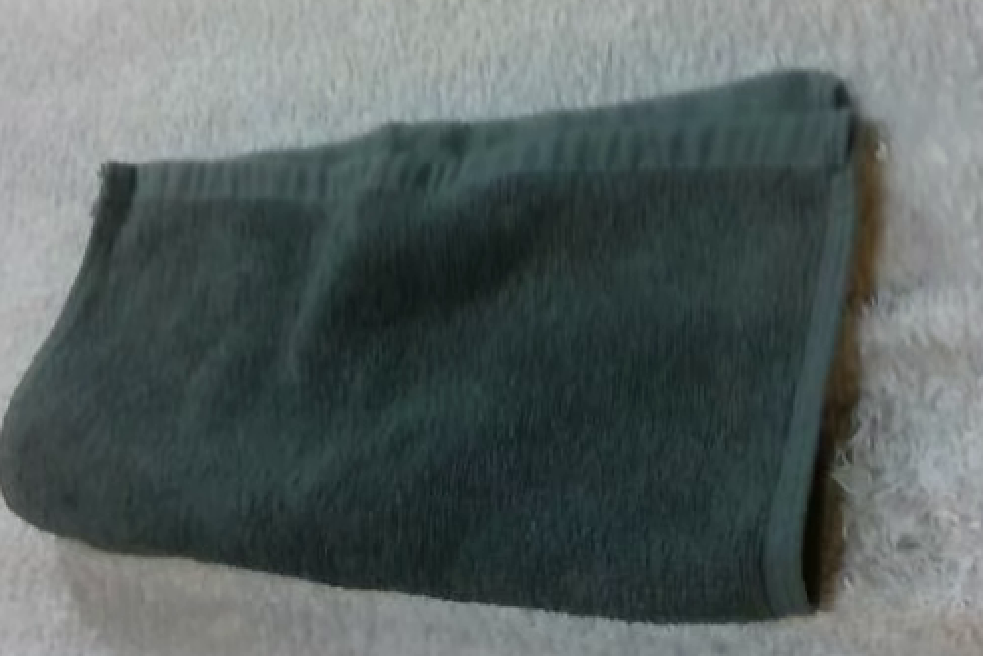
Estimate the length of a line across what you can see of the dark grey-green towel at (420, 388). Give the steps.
Real size: about 13.4 cm
Opposite edges: (398, 588), (451, 124)
Apparent size = sqrt((451 - 398)^2 + (588 - 124)^2) = 467 px
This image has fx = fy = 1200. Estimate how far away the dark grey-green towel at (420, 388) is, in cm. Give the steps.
Depth = focal length * real size / apparent size = 1200 * 13.4 / 467 = 34.4 cm
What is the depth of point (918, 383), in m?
0.284
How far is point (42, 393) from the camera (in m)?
0.415
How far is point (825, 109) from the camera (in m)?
0.297
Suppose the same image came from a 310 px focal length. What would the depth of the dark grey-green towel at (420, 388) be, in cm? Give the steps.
Depth = focal length * real size / apparent size = 310 * 13.4 / 467 = 8.9 cm
